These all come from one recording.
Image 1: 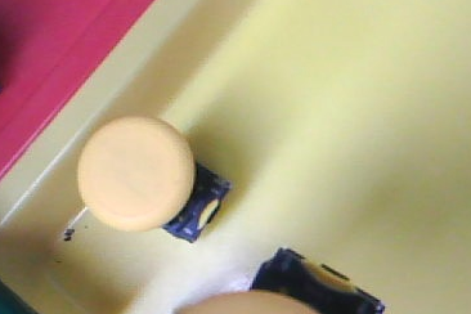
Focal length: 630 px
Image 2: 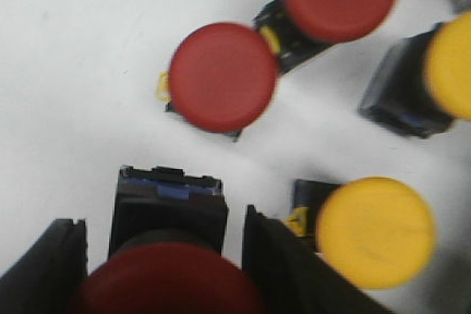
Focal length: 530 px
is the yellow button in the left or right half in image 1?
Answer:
left
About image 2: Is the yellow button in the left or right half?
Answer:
right
